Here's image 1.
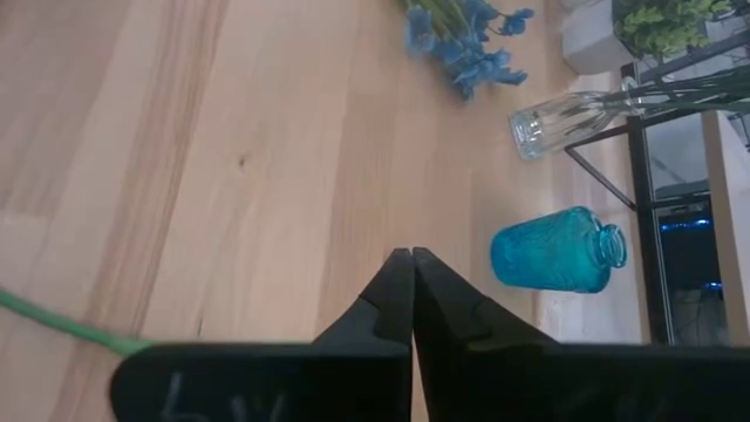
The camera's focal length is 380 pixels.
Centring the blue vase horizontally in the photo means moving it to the left.
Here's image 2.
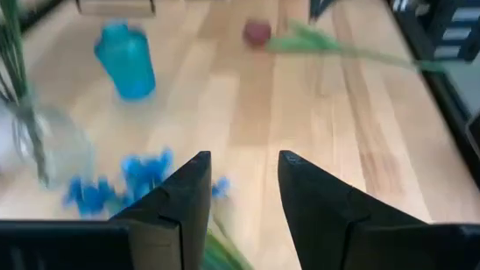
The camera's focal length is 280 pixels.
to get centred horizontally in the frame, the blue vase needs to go right.
